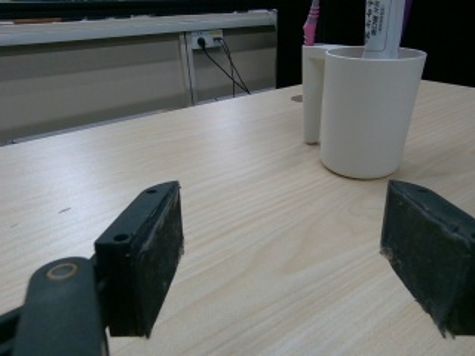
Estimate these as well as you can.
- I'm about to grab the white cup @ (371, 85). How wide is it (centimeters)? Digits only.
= 6.9
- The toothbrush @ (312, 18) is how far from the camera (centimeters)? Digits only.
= 29.1
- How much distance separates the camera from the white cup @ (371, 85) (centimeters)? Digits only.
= 23.1
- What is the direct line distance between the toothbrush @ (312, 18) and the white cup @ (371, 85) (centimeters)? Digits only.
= 10.4
